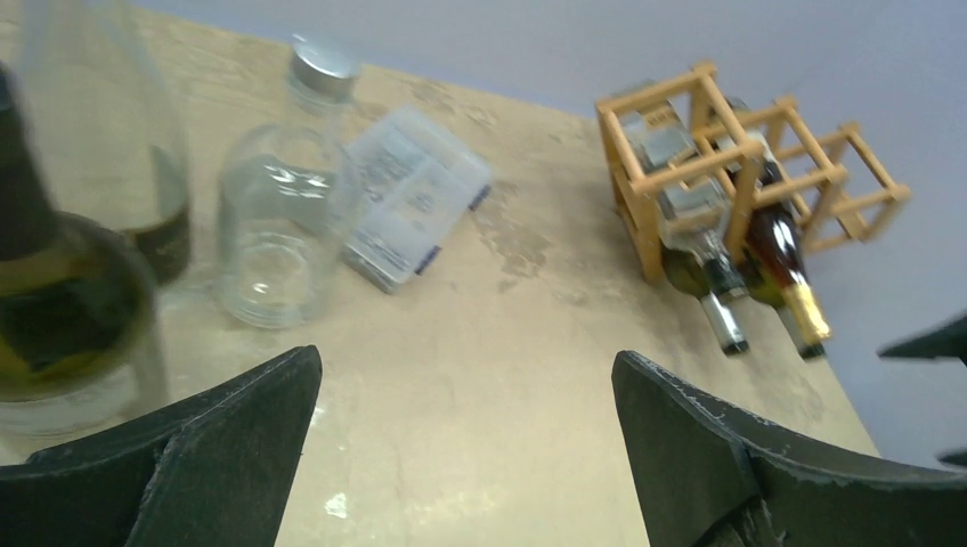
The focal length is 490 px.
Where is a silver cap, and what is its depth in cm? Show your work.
Pixel: (324, 67)
Edges: (313, 92), (331, 46)
Span in the image = √((331 − 313)² + (92 − 46)²) = 49 px
Real span ≈ 2.6 cm
Depth = focal length × real span ÷ span in the image = 490 × 2.6 ÷ 49 = 26.0 cm
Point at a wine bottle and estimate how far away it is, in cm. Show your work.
Pixel: (683, 270)
Edges: (667, 248), (738, 353)
Span in the image = √((738 − 667)² + (353 − 248)²) = 127 px
Real span ≈ 14.2 cm
Depth = focal length × real span ÷ span in the image = 490 × 14.2 ÷ 127 = 54.8 cm
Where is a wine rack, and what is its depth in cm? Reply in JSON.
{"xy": [834, 205], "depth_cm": 57.7}
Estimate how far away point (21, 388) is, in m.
0.17
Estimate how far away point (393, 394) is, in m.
0.43
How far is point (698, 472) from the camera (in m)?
0.09
